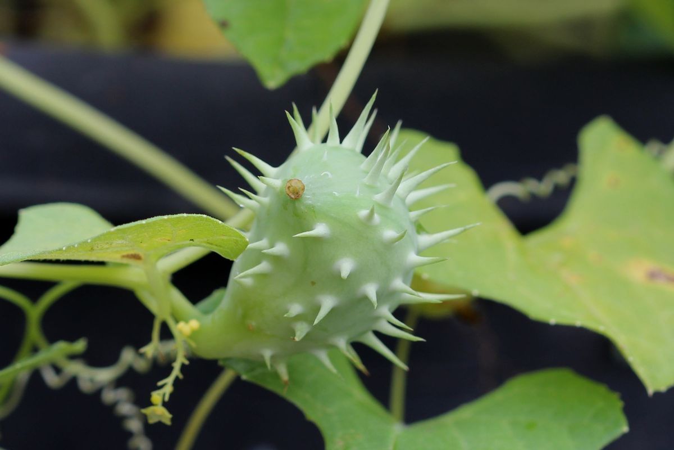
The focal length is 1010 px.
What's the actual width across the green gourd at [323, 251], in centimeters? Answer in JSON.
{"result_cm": 5}

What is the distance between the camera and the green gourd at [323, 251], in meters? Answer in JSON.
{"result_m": 0.22}

